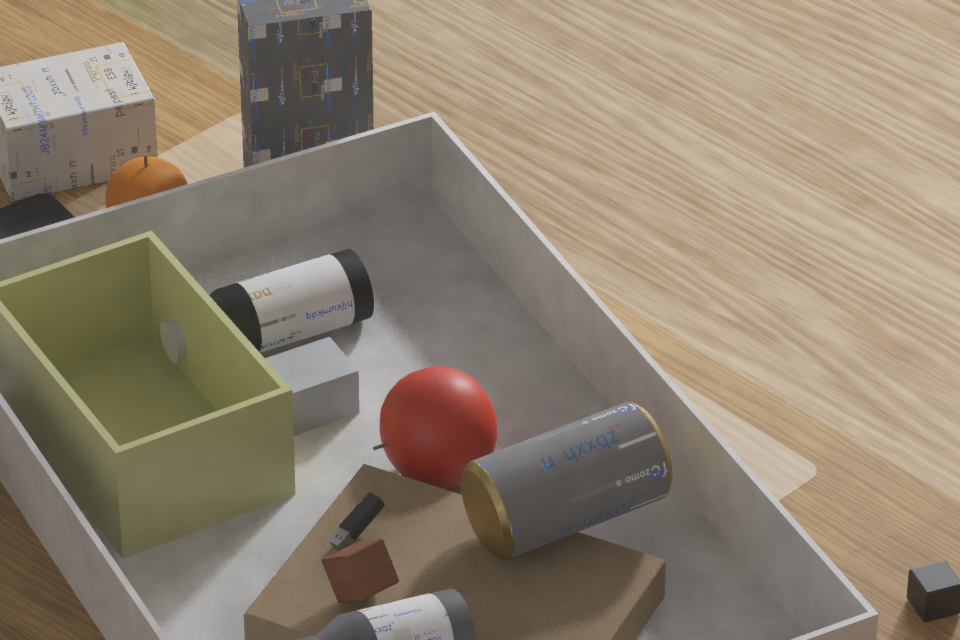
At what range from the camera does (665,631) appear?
8.801 feet

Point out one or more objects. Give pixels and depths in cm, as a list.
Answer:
- cube (934,591): 267.9 cm
- block (318,383): 282.1 cm

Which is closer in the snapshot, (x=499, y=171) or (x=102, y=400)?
(x=102, y=400)

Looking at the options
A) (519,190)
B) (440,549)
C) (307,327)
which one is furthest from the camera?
(519,190)

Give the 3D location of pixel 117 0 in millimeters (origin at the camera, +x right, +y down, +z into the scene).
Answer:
(-423, -373, 4938)

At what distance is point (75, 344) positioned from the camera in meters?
2.881

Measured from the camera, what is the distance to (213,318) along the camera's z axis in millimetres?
2802

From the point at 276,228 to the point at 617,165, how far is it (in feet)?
5.632

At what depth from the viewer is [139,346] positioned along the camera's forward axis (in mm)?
2906

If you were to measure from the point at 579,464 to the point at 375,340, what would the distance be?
0.980ft

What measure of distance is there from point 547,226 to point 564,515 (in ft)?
6.382

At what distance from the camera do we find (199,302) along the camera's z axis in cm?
281.6

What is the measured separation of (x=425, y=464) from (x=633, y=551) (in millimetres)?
154

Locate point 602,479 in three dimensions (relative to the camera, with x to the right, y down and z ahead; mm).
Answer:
(77, 100, 2665)

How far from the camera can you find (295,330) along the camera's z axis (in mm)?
2888

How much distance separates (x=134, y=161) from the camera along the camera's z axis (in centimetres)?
299.4

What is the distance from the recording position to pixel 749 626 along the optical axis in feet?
8.814

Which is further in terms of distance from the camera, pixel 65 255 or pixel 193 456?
pixel 65 255
